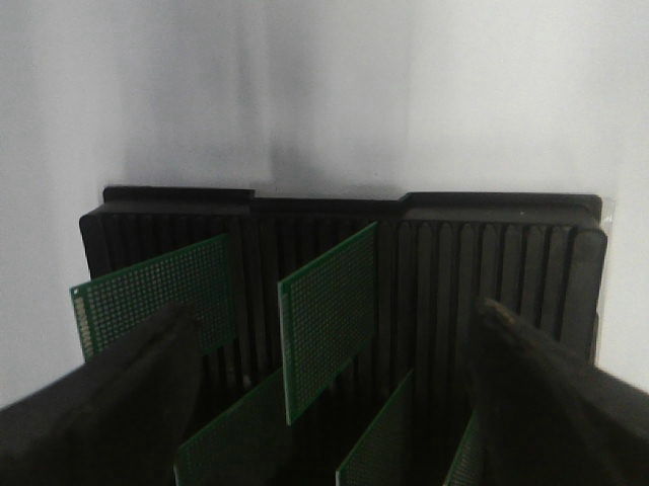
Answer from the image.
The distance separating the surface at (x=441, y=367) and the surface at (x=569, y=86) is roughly 5.8 in.
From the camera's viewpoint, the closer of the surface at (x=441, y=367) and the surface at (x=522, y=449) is the surface at (x=522, y=449).
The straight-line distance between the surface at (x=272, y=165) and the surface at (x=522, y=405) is 8.2 in.
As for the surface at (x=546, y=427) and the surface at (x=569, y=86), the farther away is the surface at (x=569, y=86).
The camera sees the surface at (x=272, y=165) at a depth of 10.8 in.
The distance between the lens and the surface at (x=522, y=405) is 3.4 in.
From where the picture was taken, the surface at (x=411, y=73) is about 9.8 in away.
